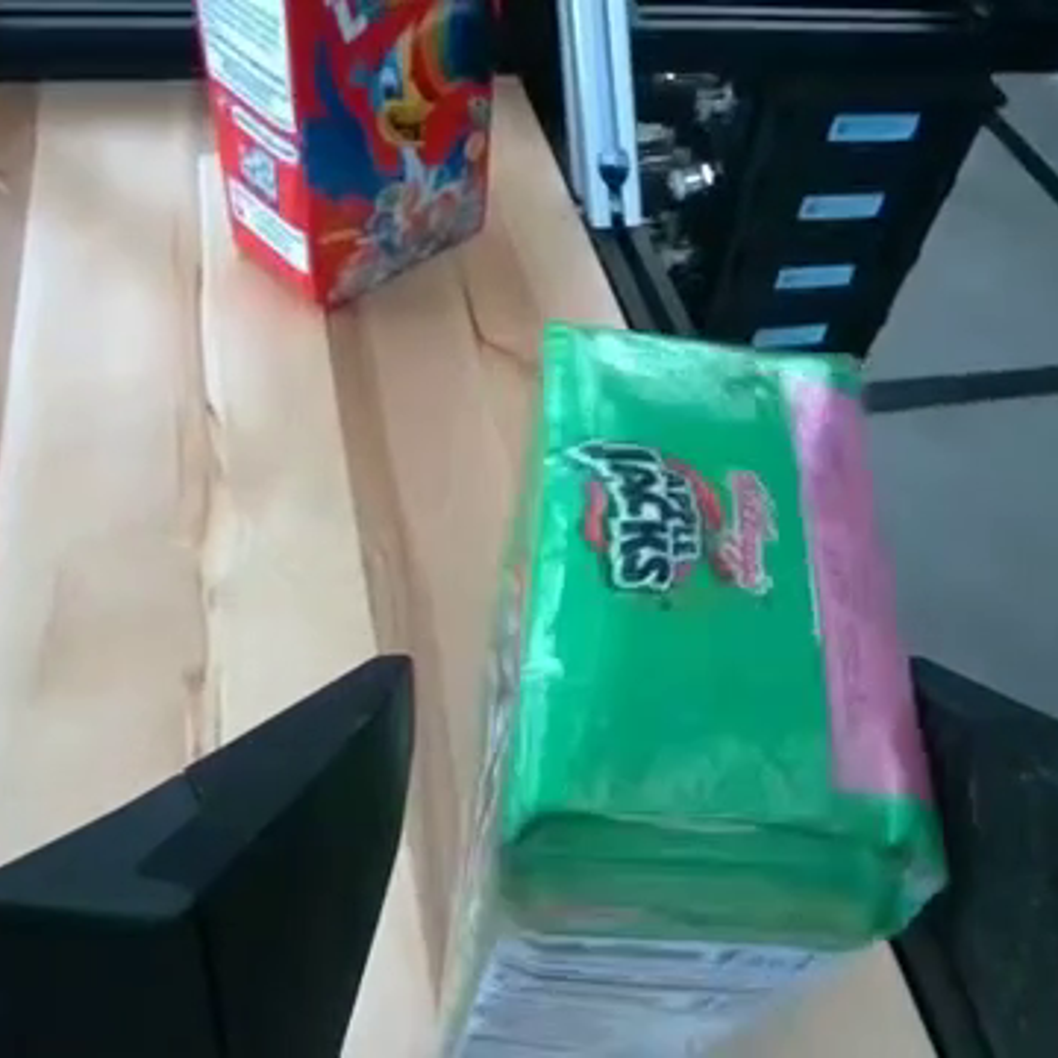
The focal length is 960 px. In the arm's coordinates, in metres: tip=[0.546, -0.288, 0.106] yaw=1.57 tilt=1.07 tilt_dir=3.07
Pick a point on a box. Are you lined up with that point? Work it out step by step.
Box: at (697, 662)
Where the gripper would land if lowered vertically: (661, 703)
Gap right in the picture ≈ 0.000 m
Gap up in the picture ≈ -0.006 m (measured parallel to the ground, though from here the point appears above the landing spot)
Picture right, in the arm's axes = (cos(yaw), sin(yaw)) = (cos(1.57), sin(1.57)) = (0.001, 1.000)
Picture up, in the arm's axes = (-sin(yaw), cos(yaw)) = (-1.000, 0.001)
Move = gap right × picture right + gap up × picture up = 0.000 × (0.001, 1.000) + (-0.006) × (-1.000, 0.001) = (0.006, 0.000) m
New position = tip + move = (0.546, -0.288) + (0.006, 0.000) = (0.552, -0.288) m
Length of the move = √(0.006² + 0.000²) = 0.006 m
Lined up (within 0.02 m)? 0.006 < 0.02, so yes
